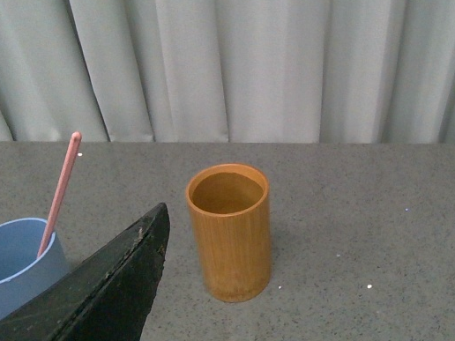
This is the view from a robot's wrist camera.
What is the forward (approach-axis) distance from the jaw tips to the chopstick? Tell me briefly.
14.5 cm along the approach axis.
My fingers vs the holder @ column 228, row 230: how far apart, left to right? Tell me briefly.
About 5.3 cm left.
Figure out whether the chopstick lies left or right of the hand. Tell me briefly.
I'm going with left.
Is the holder beyond where the jaws end up after a 7 cm advance along their pointing direction? Answer yes or no.
yes
In the wrist cam, what up/down offset separates the end effector's pointing axis from the holder? Tell me briefly.
Should be 17.0 cm down.
